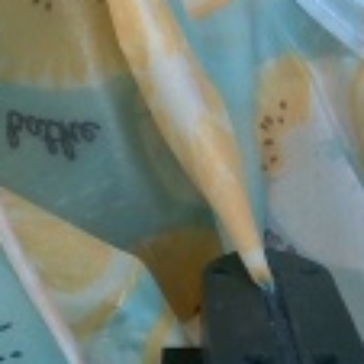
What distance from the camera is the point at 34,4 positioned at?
12.0 cm

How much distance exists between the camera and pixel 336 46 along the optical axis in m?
0.123

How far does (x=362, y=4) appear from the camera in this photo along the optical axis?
0.126 meters

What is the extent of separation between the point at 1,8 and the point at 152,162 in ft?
0.118

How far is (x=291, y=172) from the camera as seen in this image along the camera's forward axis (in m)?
0.115

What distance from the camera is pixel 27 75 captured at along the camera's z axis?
0.388 feet

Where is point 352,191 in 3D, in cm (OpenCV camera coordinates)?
(2.8, 0.2, 11.3)

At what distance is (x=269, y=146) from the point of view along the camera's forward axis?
0.117 meters

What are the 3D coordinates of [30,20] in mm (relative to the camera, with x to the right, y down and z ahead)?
(-25, -26, 120)

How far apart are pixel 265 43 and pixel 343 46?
1.3cm

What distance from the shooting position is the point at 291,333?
8.5 cm

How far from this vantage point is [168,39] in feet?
0.387

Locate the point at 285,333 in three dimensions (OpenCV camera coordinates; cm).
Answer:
(1.3, 1.9, 8.5)

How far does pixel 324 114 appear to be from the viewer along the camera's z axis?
120mm

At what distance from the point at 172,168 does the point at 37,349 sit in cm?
3.8
